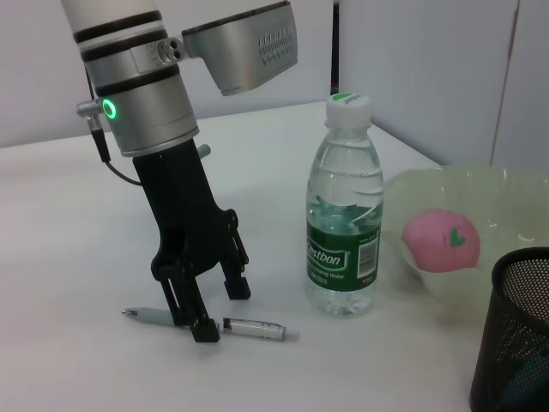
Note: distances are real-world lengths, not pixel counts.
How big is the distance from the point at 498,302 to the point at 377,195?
0.122 metres

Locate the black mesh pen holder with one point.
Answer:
(515, 336)

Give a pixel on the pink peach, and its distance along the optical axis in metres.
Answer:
(440, 240), 0.441 metres

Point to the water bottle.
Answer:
(344,215)

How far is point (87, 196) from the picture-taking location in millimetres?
639

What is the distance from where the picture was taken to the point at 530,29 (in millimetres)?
518

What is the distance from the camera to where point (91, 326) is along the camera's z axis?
1.415 ft

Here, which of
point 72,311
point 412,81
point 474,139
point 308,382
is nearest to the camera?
point 308,382

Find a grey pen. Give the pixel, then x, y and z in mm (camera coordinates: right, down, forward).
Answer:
(255, 326), at (-20, 94, 410)

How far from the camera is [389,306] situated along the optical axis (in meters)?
0.443

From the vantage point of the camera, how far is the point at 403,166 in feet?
2.278

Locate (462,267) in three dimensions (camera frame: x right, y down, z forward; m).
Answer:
(0.154, 0.051, 0.441)

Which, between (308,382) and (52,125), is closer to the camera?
(308,382)

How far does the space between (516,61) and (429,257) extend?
0.249m

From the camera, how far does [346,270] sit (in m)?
0.405

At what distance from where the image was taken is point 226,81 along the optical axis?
1.080 ft

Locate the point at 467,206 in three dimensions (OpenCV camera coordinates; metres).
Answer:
(0.196, -0.001, 0.549)

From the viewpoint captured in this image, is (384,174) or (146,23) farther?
(384,174)

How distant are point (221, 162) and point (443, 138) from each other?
30.0 cm

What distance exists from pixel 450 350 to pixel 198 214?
0.711 ft

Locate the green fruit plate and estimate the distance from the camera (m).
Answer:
[489, 194], 0.545 m

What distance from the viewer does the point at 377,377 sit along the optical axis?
0.376 meters
